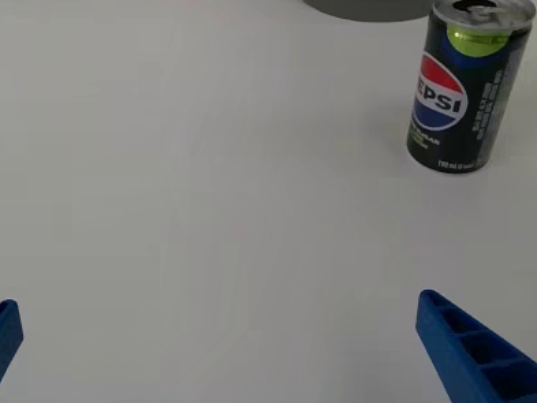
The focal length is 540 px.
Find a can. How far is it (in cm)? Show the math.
Position in the image: (472, 53)
Opposite edges: (421, 65), (510, 92)
Size in the image = √((510 - 421)² + (92 - 65)²) = 93 px
True size ≈ 5.1 cm
Distance from the camera = focal length × true size / size in the image = 540 × 5.1 / 93 = 29.6 cm
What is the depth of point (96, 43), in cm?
51.0
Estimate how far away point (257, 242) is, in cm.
30.4
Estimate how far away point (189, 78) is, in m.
0.45
